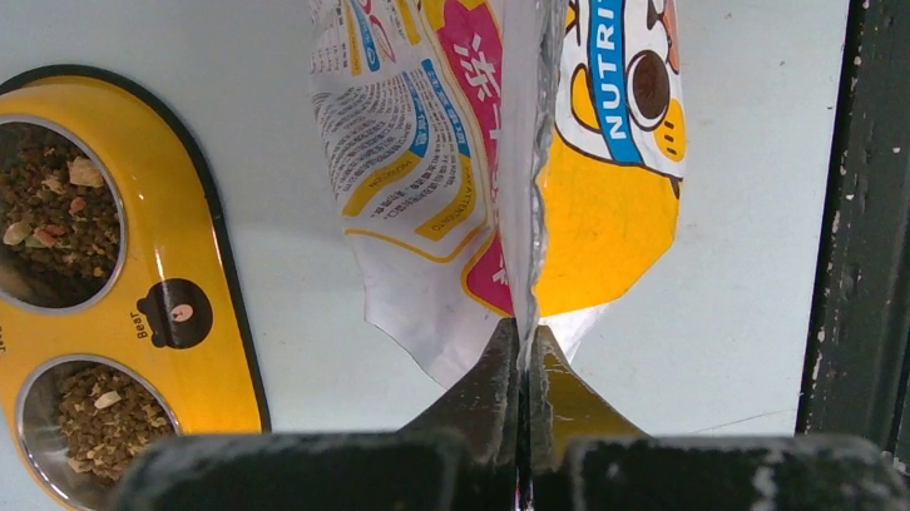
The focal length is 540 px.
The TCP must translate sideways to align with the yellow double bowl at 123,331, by 0.291 m to the left.
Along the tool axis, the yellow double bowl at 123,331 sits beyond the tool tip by 0.128 m.
